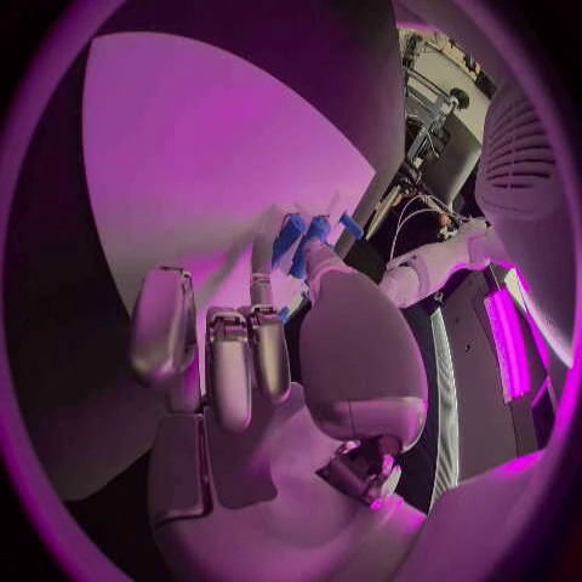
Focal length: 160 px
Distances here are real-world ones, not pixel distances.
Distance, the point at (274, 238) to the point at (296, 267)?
4.0 cm
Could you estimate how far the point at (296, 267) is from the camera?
17.6 cm
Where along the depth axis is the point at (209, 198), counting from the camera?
7.7 cm
